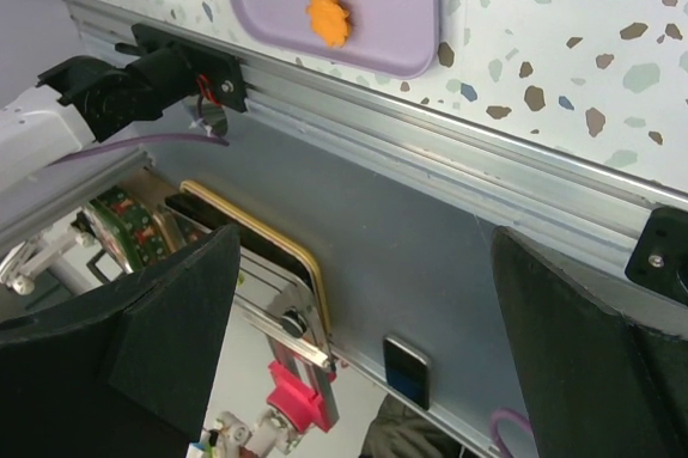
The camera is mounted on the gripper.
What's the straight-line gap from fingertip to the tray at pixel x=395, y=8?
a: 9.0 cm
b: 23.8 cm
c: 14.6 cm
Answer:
b
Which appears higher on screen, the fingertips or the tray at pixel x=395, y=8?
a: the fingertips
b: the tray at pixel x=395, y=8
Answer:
b
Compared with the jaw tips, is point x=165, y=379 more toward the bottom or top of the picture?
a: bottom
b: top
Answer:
a
